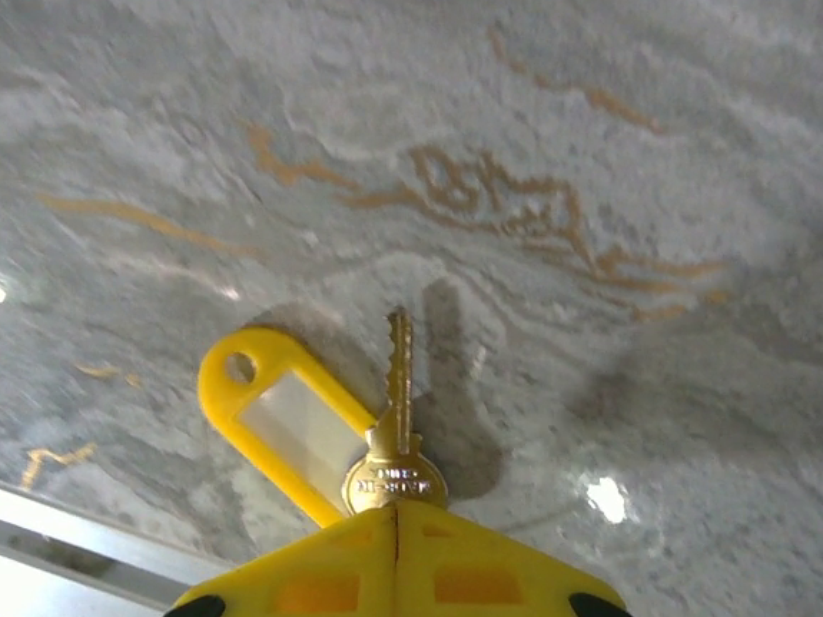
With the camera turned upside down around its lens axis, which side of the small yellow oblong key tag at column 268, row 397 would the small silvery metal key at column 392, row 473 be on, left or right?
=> left
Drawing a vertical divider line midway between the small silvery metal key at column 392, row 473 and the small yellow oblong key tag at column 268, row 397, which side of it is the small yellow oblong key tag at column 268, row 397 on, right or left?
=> left
